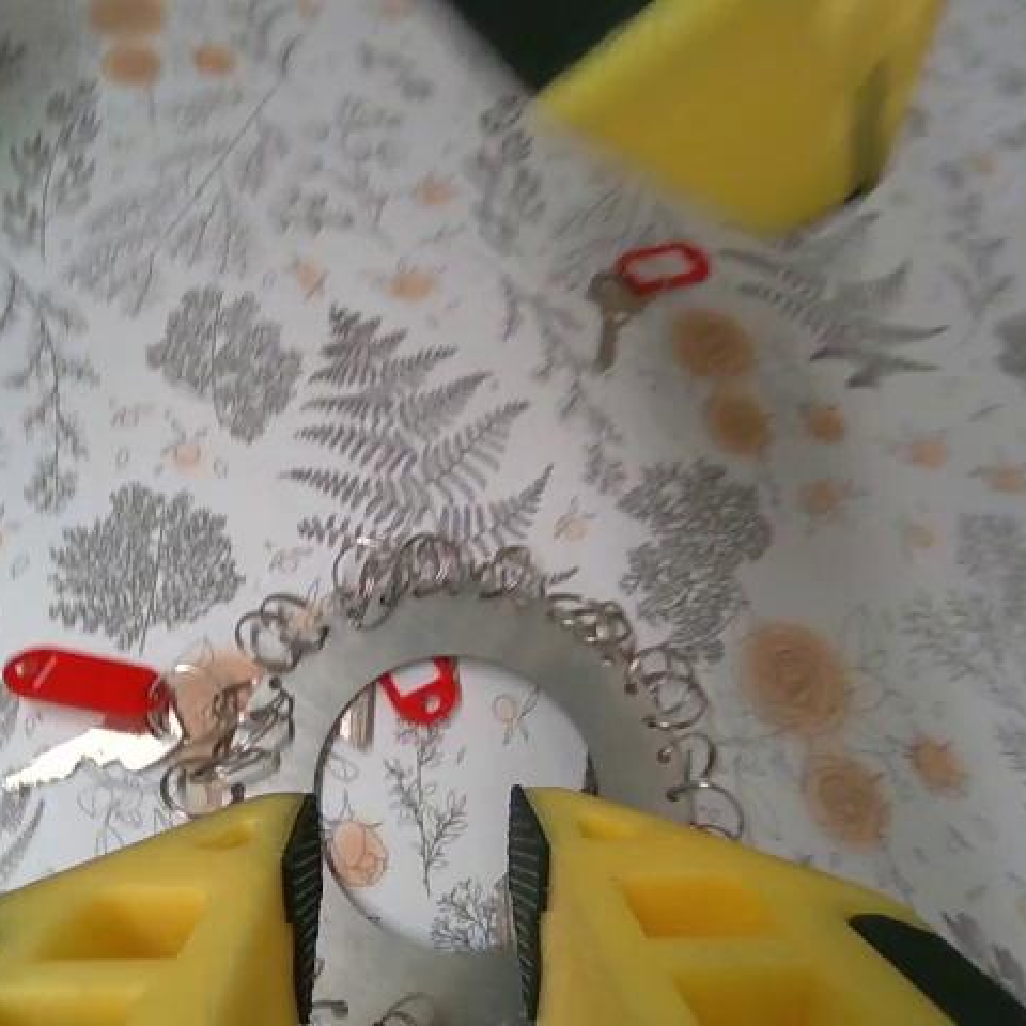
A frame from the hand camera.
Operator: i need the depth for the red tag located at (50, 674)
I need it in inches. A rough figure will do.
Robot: 10
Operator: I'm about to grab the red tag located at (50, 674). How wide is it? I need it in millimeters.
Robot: 16
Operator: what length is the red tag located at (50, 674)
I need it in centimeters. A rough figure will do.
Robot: 5
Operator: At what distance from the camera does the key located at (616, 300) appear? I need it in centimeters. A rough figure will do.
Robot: 36
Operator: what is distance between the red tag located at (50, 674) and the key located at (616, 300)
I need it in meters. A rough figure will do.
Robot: 0.27
